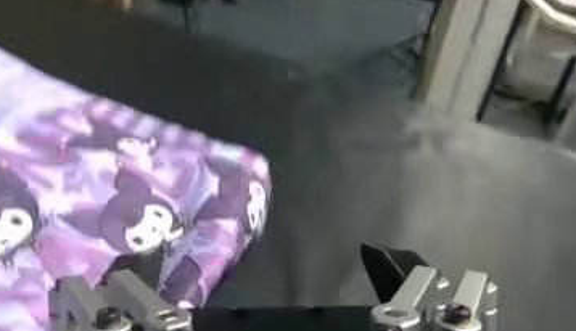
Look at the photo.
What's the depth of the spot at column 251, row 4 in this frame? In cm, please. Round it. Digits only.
413
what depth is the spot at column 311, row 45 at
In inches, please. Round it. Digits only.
137
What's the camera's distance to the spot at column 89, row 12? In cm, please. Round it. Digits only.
53
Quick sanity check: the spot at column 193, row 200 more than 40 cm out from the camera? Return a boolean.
False
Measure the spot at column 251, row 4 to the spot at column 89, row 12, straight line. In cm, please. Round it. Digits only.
377
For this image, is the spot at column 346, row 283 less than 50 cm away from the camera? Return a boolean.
True
